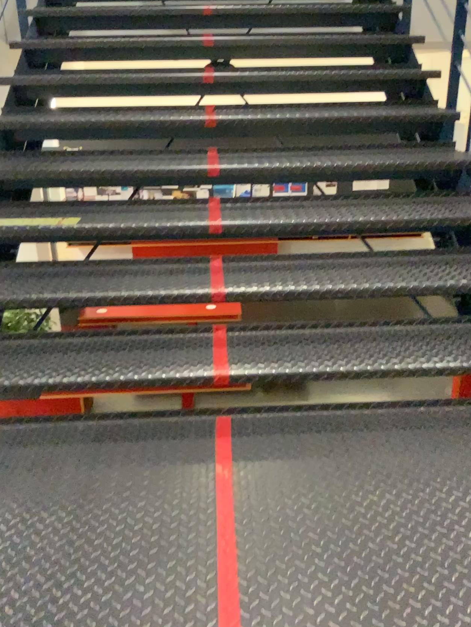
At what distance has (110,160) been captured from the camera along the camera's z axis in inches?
106

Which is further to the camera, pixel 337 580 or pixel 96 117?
pixel 96 117

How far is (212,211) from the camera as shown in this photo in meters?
2.37

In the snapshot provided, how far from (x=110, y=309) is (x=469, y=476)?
1.26 metres

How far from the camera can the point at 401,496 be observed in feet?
5.14

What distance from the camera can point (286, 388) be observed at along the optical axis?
6.39ft

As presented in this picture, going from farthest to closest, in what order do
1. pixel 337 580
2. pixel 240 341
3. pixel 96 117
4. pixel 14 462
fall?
pixel 96 117 > pixel 240 341 > pixel 14 462 > pixel 337 580

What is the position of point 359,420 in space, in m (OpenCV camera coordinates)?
(0.40, 0.34, 1.93)

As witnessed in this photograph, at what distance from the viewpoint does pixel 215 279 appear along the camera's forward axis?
2.21 m

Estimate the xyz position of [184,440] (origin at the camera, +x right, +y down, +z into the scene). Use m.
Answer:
(-0.16, 0.39, 1.84)

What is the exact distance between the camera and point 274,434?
1.85m

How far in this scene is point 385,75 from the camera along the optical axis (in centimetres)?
300

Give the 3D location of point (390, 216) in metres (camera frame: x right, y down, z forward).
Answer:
(0.61, -0.38, 2.37)

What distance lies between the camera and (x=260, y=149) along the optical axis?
2785 millimetres

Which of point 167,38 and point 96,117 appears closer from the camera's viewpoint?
point 96,117

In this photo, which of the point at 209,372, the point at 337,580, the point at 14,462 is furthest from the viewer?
the point at 209,372

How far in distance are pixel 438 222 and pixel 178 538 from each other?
1625mm

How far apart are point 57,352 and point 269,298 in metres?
0.76

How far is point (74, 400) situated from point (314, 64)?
2.16 m

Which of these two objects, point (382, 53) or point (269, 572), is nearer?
point (269, 572)

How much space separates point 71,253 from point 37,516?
3.78 feet

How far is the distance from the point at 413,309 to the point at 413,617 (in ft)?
4.14

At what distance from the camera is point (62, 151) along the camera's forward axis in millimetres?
2773
